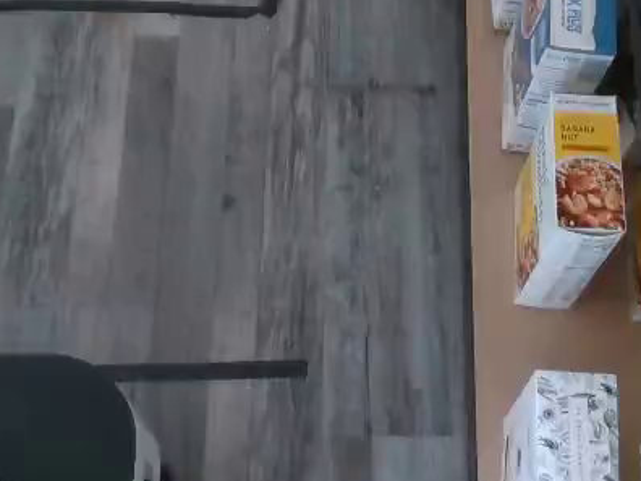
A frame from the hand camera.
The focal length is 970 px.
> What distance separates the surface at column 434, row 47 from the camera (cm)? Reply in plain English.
I'd estimate 98.2 cm.
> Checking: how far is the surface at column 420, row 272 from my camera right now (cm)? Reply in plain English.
Around 89.8 cm.
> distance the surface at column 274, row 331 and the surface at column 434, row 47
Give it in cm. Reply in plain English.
~33.3 cm
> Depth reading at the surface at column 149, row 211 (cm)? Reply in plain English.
Depth: 94.0 cm.
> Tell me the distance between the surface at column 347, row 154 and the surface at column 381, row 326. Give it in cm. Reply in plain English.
It comes to 17.7 cm.
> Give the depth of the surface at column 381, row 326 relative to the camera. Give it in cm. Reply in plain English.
It's roughly 88.2 cm from the lens.
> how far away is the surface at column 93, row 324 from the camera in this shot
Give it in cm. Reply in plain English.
Somewhere near 89.9 cm.
